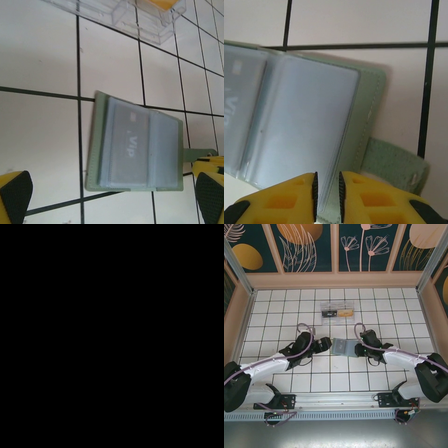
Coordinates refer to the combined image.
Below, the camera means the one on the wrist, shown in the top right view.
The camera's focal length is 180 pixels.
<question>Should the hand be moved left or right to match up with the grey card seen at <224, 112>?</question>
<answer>left</answer>
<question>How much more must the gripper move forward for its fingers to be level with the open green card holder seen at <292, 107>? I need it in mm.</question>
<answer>48 millimeters</answer>
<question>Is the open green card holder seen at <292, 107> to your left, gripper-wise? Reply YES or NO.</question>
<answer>YES</answer>
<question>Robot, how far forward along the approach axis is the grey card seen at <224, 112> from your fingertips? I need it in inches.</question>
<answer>2.5 inches</answer>
